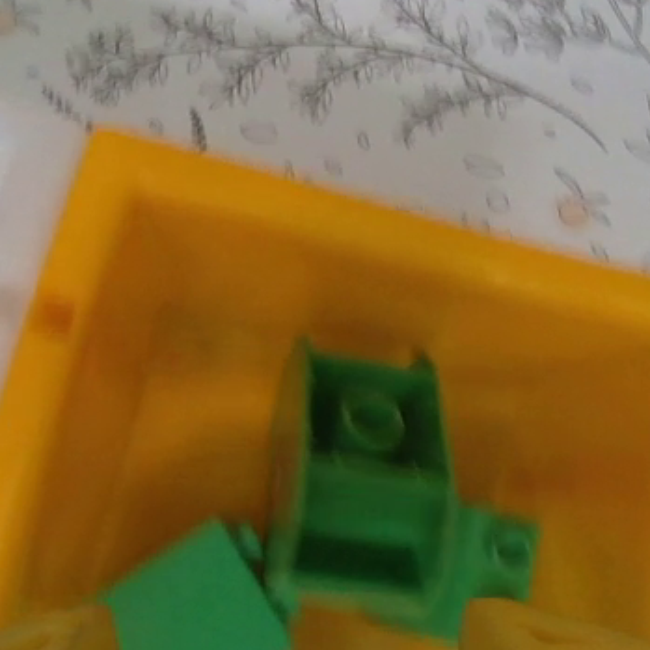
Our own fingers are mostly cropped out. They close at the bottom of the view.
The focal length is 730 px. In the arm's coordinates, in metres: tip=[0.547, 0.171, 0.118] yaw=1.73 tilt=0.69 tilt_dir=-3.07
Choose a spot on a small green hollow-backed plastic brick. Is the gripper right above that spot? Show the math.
Small green hollow-backed plastic brick: pixel (198, 628)
Going straight down, the gripper lands at: (268, 602)
Error right in the picture ≈ -0.014 m
Error up in the picture ≈ -0.005 m
Picture right, in the arm's axes = (cos(yaw), sin(yaw)) = (cos(1.73), sin(1.73)) = (-0.159, 0.987)
Picture up, in the arm's axes = (-sin(yaw), cos(yaw)) = (-0.987, -0.159)
Move = error right × picture right + error up × picture up = -0.014 × (-0.159, 0.987) + (-0.005) × (-0.987, -0.159) = (0.007, -0.013) m
Target = tip + move = (0.547, 0.171) + (0.007, -0.013) = (0.554, 0.158) m
Length of the move = √(0.007² + (-0.013)²) = 0.015 m
Lined up (within 0.02 m)? 0.015 < 0.02, so yes
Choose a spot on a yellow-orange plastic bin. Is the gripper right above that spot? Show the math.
Yellow-orange plastic bin: pixel (587, 373)
Going straight down, the gripper lands at: (268, 602)
Error right in the picture ≈ 0.068 m
Error up in the picture ≈ 0.046 m
Picture right, in the arm's axes = (cos(yaw), sin(yaw)) = (cos(1.73), sin(1.73)) = (-0.159, 0.987)
Picture up, in the arm's axes = (-sin(yaw), cos(yaw)) = (-0.987, -0.159)
Move = error right × picture right + error up × picture up = 0.068 × (-0.159, 0.987) + 0.046 × (-0.987, -0.159) = (-0.056, 0.060) m
Target = tip + move = (0.547, 0.171) + (-0.056, 0.060) = (0.491, 0.231) m
Length of the move = √((-0.056)² + 0.060²) = 0.082 m
Lined up (within 0.02 m)? 0.082 ≥ 0.02, so no
